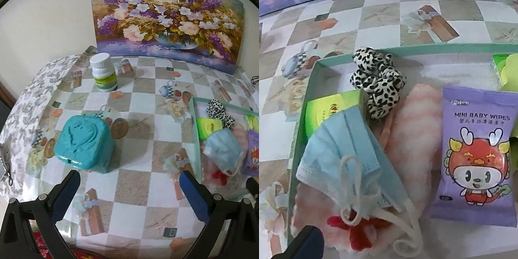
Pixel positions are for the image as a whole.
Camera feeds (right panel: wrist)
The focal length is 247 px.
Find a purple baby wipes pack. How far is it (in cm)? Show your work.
Location: (477, 157)
Edge pixels: (472, 223), (486, 90)
Size in the image = sqrt((486 - 472)^2 + (223 - 90)^2) = 134 px
Physical size ≈ 10.0 cm
Distance from the camera = focal length * physical size / size in the image = 247 * 10.0 / 134 = 18.4 cm
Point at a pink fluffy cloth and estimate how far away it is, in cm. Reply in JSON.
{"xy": [415, 130], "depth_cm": 19.3}
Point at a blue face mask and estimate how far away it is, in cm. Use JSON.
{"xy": [347, 157], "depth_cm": 14.7}
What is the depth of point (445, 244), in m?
0.197
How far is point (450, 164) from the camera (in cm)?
17.3
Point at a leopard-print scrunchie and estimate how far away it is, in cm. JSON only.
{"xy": [377, 82], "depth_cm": 21.6}
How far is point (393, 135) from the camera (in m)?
0.212
